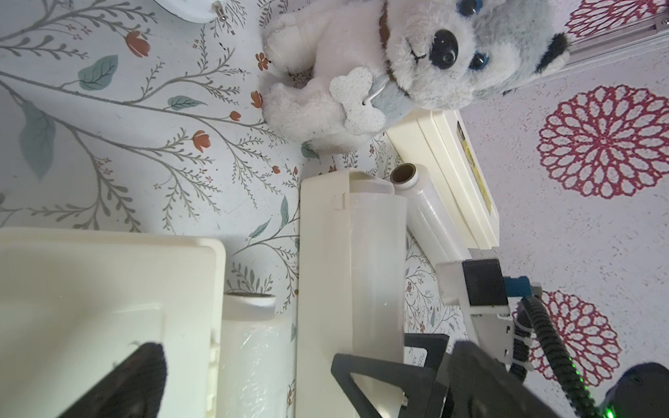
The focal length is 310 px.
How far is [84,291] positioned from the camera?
0.335ft

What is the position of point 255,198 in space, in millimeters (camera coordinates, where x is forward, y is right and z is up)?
(273, -72, 9)

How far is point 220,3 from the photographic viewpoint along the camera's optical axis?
219mm

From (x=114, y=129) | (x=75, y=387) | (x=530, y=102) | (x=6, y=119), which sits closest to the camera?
(x=75, y=387)

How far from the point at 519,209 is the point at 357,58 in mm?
650

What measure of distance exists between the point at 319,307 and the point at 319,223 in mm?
74

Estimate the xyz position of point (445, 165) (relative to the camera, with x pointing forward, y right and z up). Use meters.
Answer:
(0.509, 0.179, 0.069)

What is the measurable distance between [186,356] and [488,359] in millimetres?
112

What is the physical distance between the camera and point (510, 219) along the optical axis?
0.750 metres

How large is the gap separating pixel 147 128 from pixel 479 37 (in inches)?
9.13

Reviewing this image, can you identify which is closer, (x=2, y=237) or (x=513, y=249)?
(x=2, y=237)

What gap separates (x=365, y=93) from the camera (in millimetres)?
250

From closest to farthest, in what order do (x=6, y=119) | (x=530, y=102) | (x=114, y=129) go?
(x=6, y=119) < (x=114, y=129) < (x=530, y=102)

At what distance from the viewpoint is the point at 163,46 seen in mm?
212

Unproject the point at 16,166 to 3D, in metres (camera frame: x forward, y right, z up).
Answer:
(0.143, -0.161, 0.020)

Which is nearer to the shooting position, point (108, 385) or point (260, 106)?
point (108, 385)

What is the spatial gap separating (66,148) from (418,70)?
0.730 feet

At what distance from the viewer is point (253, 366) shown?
0.193 meters

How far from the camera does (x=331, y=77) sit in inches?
10.22

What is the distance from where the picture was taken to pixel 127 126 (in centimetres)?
18.7

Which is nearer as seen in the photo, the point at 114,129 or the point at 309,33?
the point at 114,129

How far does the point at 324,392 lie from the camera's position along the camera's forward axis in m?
0.283

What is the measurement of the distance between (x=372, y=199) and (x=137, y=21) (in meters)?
0.229
